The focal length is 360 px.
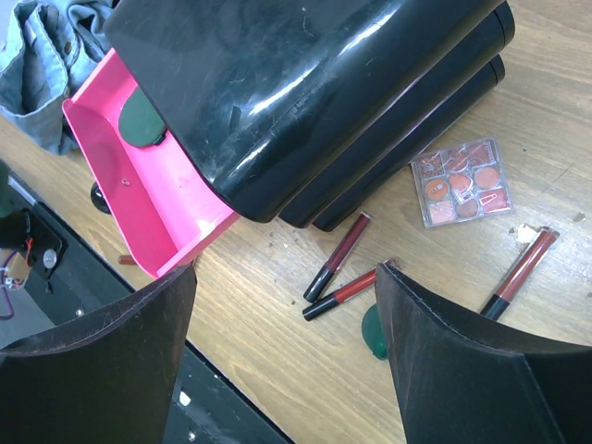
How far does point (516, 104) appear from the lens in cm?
30.3

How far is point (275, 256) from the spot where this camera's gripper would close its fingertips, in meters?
0.24

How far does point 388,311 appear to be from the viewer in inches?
4.94

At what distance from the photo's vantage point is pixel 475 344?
0.07m

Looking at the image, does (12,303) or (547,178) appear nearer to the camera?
(547,178)

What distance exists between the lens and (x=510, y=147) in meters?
0.30

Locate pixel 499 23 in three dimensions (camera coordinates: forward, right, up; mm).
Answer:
(210, 118, 117)

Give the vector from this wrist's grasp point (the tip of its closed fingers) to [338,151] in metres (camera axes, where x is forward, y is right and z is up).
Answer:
(0.056, 0.028, 0.061)

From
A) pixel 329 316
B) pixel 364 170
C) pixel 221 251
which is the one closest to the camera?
pixel 364 170

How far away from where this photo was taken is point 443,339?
0.255 ft

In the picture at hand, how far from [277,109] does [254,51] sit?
0.04 meters

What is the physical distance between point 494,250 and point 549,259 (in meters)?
0.04

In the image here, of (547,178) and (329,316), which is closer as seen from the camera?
(547,178)

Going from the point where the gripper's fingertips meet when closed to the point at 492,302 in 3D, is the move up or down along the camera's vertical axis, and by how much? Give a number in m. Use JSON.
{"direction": "down", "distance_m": 0.044}

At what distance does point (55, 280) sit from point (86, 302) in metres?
0.08

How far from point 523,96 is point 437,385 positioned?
0.30 m

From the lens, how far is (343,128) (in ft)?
0.64

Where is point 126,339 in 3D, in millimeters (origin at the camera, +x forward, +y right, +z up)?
(89, -43, -28)

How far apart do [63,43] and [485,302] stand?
23.62 inches

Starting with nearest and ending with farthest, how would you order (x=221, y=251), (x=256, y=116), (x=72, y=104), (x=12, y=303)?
(x=256, y=116) → (x=72, y=104) → (x=221, y=251) → (x=12, y=303)

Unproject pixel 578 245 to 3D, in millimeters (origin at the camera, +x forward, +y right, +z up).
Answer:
(278, 217, -17)

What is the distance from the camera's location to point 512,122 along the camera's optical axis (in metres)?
0.30

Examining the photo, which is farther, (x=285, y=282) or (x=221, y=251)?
(x=221, y=251)

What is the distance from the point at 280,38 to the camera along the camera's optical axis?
0.19m

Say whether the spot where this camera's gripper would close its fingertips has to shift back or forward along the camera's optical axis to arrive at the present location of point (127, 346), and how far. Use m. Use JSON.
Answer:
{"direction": "back", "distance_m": 0.059}

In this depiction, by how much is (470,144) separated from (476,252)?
0.09 metres

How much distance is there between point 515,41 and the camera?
1.005 ft
